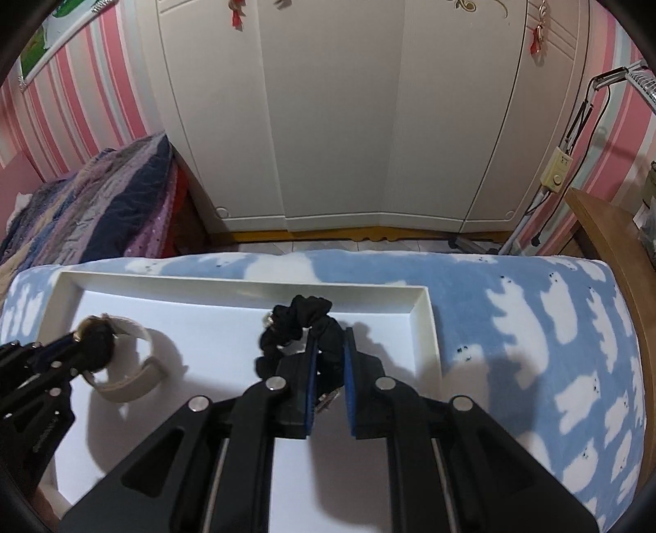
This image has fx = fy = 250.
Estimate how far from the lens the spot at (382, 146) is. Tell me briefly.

In camera coordinates, the spot at (382, 146) has a depth of 779 millimeters.

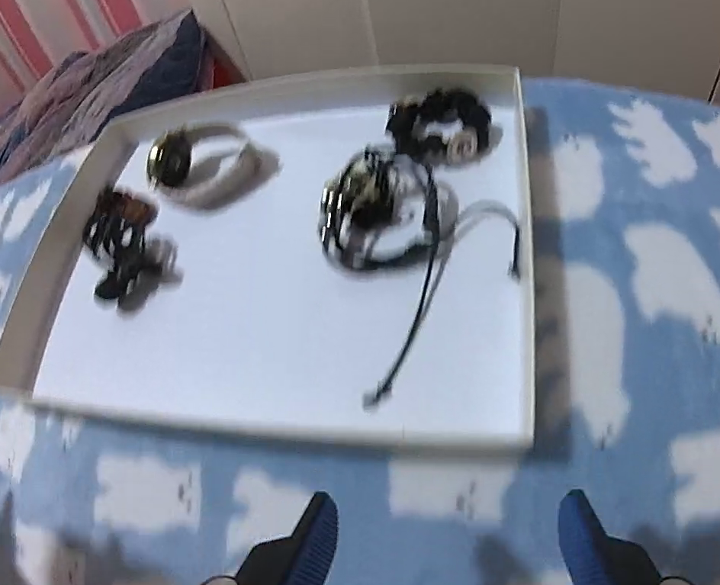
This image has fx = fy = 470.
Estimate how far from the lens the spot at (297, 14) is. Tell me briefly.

In camera coordinates, the spot at (297, 14) has a depth of 915 millimeters.

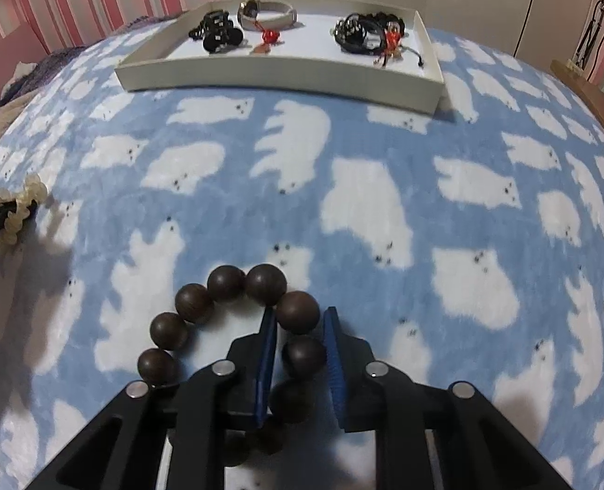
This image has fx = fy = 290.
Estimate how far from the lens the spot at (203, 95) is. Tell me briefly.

In camera coordinates, the spot at (203, 95) has a depth of 228 millimeters.

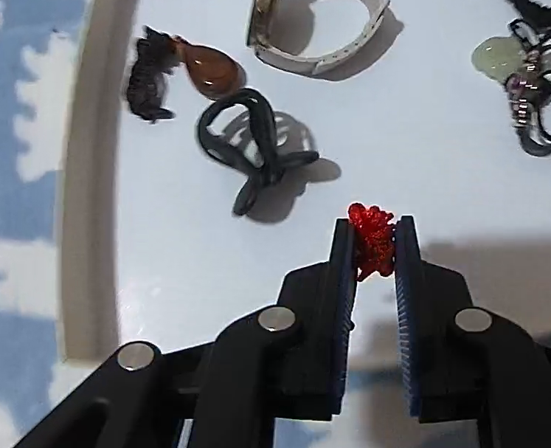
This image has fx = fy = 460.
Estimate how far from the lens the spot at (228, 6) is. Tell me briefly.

In camera coordinates, the spot at (228, 6) has a depth of 241 millimeters.

